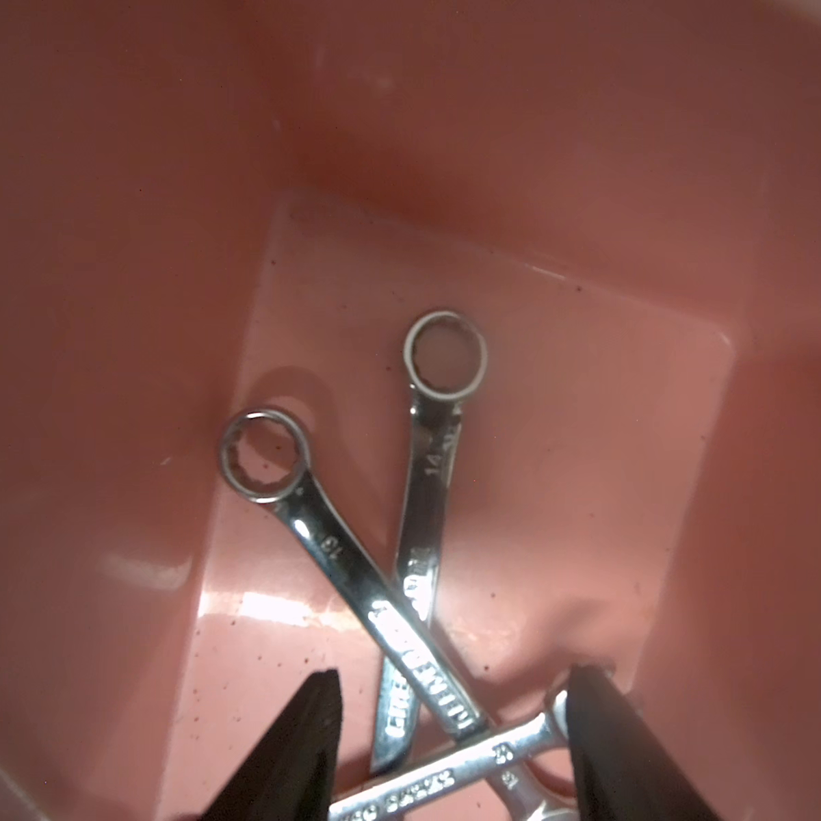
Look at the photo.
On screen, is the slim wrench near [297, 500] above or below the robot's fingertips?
Above
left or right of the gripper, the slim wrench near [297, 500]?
Left
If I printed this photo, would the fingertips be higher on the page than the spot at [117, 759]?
Yes
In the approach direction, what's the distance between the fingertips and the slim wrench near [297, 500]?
3.6 centimetres
